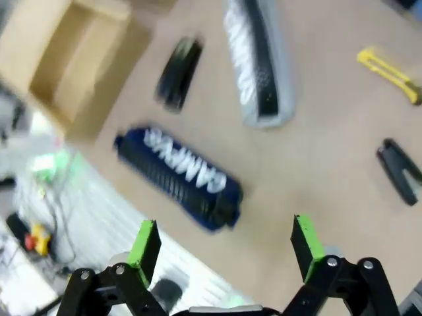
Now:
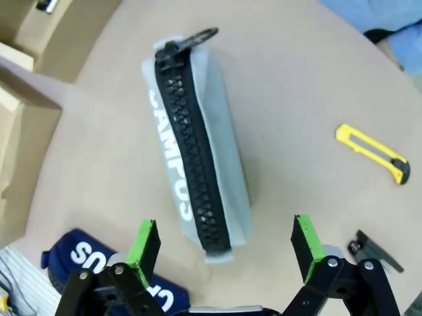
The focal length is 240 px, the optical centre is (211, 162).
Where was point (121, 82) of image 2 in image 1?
[199, 19]
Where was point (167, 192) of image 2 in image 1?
[230, 92]
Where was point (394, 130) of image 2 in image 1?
[405, 61]
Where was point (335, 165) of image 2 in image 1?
[358, 79]
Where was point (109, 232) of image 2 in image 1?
[178, 127]
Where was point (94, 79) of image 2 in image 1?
[178, 18]
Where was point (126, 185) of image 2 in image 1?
[198, 88]
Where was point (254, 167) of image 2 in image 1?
[296, 75]
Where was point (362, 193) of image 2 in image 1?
[383, 106]
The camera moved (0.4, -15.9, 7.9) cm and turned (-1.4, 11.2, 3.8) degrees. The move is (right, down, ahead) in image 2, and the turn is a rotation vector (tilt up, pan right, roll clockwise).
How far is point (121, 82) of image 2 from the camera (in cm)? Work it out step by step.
Match in image 1: (199, 19)
Lens distortion: too large to triangulate
Depth ≈ 28.1 cm
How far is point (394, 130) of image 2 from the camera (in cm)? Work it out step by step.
Match in image 1: (405, 61)
Lens distortion: too large to triangulate
Depth ≈ 26.9 cm
